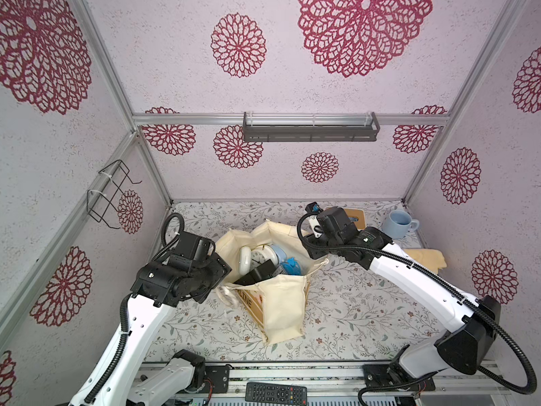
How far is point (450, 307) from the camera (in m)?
0.432
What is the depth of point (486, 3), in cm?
70.9
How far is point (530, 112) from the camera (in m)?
0.674
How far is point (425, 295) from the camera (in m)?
0.462
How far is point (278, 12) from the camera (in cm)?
71.2
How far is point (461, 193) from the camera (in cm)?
92.9
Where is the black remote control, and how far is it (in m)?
(292, 395), 0.719 m
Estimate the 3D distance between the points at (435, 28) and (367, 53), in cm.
19.8
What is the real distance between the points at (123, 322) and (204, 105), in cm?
77.8
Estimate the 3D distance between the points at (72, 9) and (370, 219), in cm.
122.9
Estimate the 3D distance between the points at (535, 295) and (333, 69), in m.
0.872
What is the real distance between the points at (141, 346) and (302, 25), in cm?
89.8
